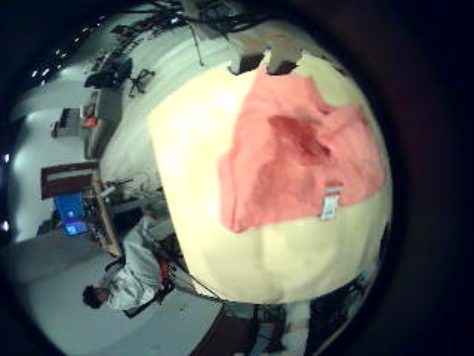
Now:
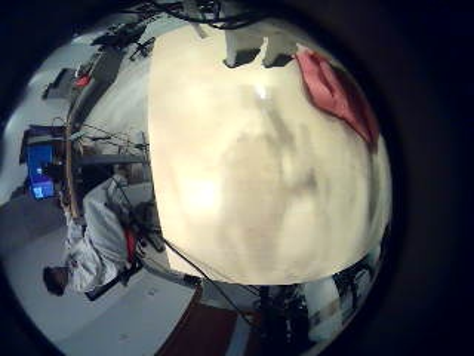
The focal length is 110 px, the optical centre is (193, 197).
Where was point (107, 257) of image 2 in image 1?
[146, 283]
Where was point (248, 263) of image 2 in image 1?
[237, 291]
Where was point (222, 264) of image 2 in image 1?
[224, 291]
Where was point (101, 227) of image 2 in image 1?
[140, 261]
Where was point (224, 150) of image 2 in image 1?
[215, 243]
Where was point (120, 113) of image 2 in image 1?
[135, 153]
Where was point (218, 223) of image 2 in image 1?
[218, 273]
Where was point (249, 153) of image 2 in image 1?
[228, 246]
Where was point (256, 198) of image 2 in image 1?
[234, 264]
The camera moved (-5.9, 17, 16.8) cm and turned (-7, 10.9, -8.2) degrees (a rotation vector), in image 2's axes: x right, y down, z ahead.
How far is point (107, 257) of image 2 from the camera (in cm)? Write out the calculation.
Match in image 1: (146, 283)
Lens distortion: too large to triangulate
Depth by eye ≈ 59.4 cm
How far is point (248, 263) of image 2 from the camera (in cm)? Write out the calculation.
Match in image 1: (237, 291)
Lens distortion: too large to triangulate
Depth by eye ≈ 18.0 cm
